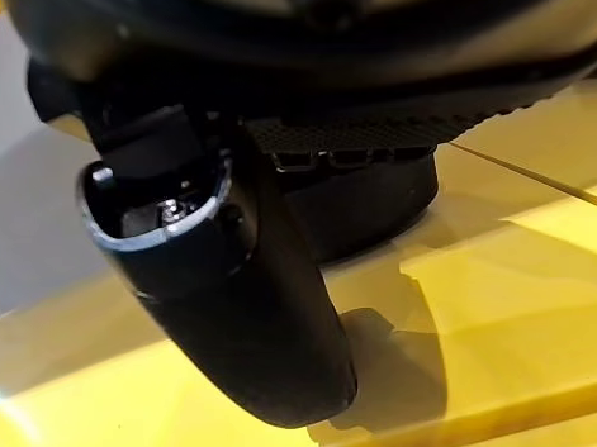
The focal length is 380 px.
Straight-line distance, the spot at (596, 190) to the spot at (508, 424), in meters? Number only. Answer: 0.111
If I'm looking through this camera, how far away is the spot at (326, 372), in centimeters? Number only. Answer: 7.0
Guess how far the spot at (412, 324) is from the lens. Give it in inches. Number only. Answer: 4.6
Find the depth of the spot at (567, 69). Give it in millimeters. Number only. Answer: 53
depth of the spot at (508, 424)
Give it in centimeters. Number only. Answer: 8.4
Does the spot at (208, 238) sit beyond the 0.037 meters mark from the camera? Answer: Yes
